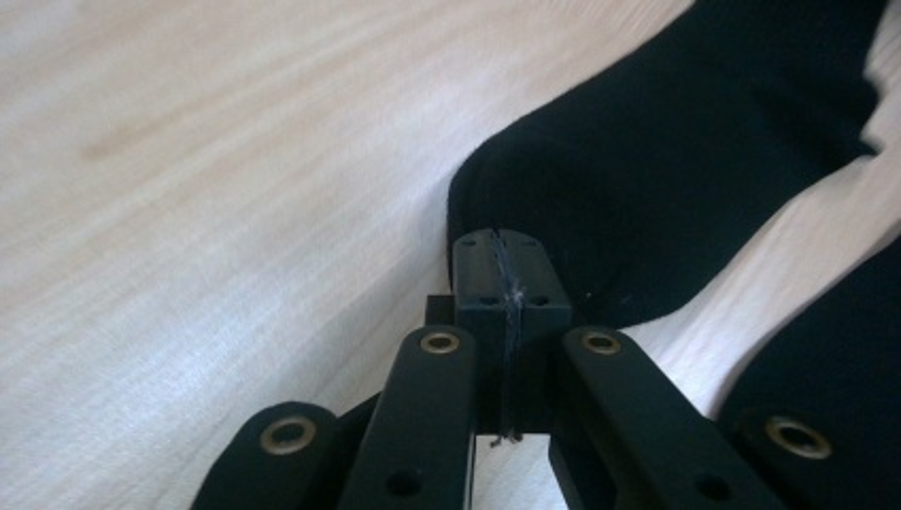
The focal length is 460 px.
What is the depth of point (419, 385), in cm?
6.4
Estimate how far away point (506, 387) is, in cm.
8.3
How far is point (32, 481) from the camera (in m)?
0.110
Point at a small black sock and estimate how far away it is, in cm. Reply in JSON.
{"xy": [642, 173], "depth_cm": 15.9}
